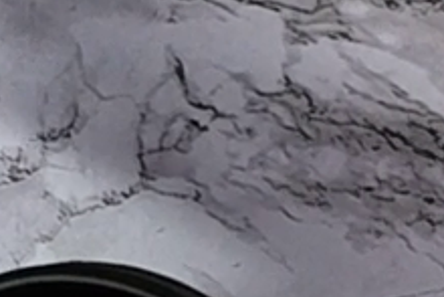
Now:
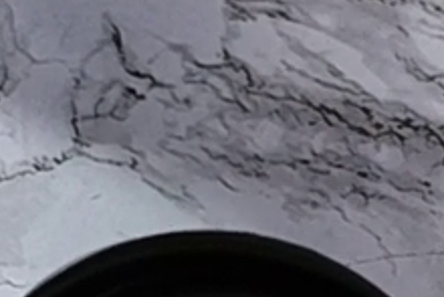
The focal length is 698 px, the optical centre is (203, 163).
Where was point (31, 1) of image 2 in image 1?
[98, 38]
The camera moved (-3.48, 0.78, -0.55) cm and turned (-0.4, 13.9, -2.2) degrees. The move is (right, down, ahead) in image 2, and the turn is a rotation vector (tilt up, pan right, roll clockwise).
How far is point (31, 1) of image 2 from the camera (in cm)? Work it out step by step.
In image 1: (98, 38)
Lens distortion: too large to triangulate
Depth ≈ 24.3 cm
